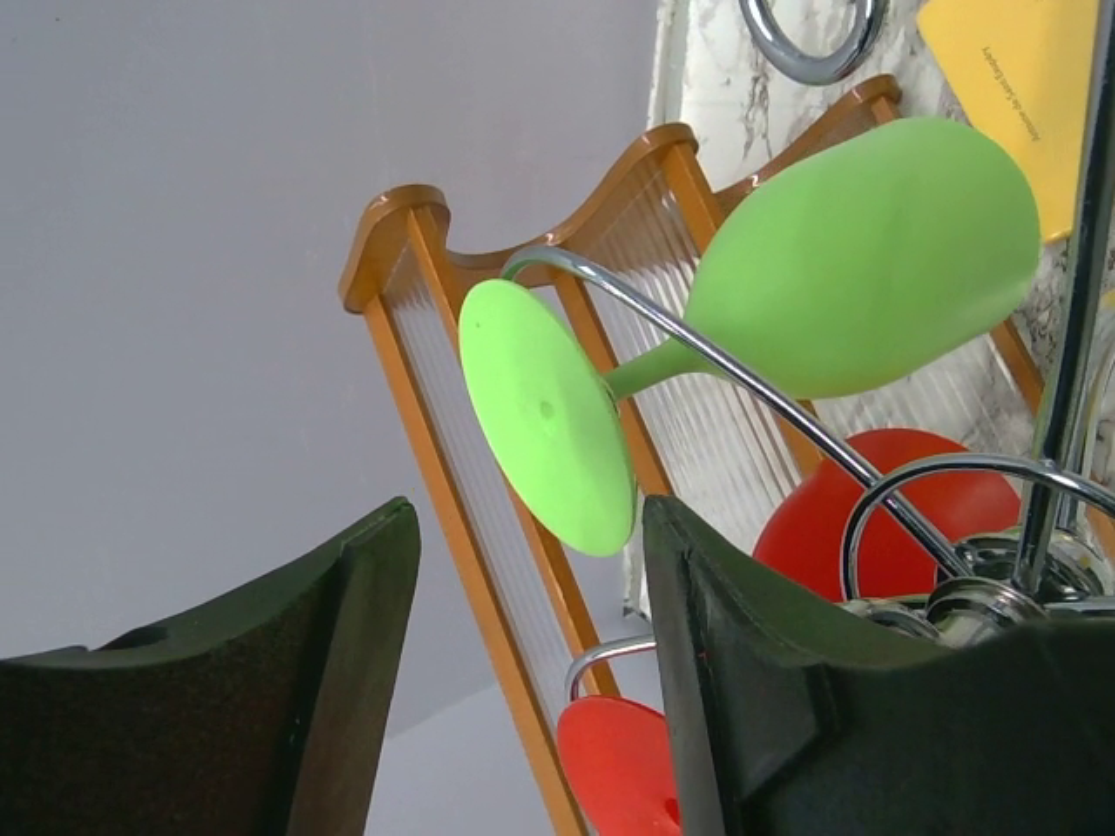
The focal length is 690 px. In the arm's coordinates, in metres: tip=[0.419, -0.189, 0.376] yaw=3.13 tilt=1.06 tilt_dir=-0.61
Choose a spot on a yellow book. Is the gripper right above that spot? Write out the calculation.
Yellow book: pixel (1013, 56)
Spot straight below the gripper: (618, 484)
Gap right in the image: about -0.074 m (as if seen from straight overhead; perspective puts the point's pixel right of the landing spot)
Gap up in the image: about 0.125 m
Image right, in the arm's axes = (cos(yaw), sin(yaw)) = (cos(3.13), sin(3.13)) = (-1.000, 0.012)
Image up, in the arm's axes = (-sin(yaw), cos(yaw)) = (-0.012, -1.000)
Move = gap right * image right + gap up * image up = -0.074 * (-1.000, 0.012) + 0.125 * (-0.012, -1.000) = (0.072, -0.126) m
Target = tip + move = (0.419, -0.189) + (0.072, -0.126) = (0.491, -0.315) m
Length of the move = sqrt(0.072^2 + (-0.126)^2) = 0.145 m
Lined up (within 0.02 m)? 0.145 >= 0.02, so no
